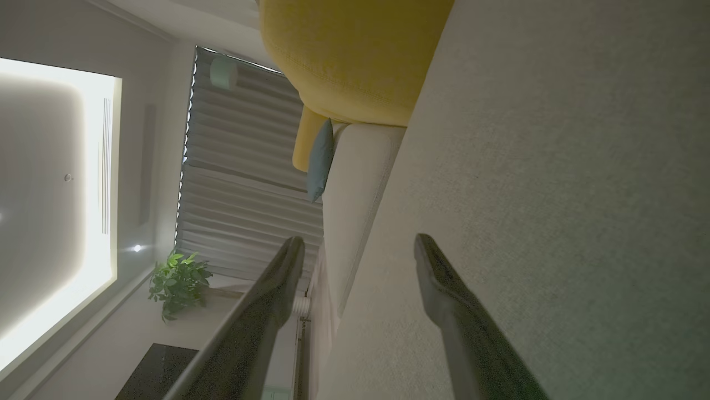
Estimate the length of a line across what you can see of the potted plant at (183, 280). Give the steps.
Real size ≈ 71.0 cm
Opposite edges: (149, 296), (206, 270)
Size in the image = √((206 - 149)² + (296 - 270)²) = 63 px
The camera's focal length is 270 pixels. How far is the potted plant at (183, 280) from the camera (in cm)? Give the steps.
Depth = focal length × real size / size in the image = 270 × 71.0 / 63 = 304.3 cm
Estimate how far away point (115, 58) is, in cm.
236.0
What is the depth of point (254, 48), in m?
2.22
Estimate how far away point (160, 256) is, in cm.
398.0
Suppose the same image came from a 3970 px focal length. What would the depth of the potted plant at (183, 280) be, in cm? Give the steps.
Depth = focal length × real size / size in the image = 3970 × 71.0 / 63 = 4474.1 cm
